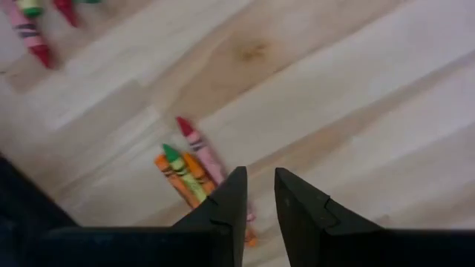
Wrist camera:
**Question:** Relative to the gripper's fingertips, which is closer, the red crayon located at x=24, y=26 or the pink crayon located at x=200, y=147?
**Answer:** The pink crayon

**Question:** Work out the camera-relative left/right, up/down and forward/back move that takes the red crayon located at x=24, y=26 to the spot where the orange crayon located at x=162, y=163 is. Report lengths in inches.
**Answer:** Right: 2.6 in, down: 3.1 in and forward: 1.2 in

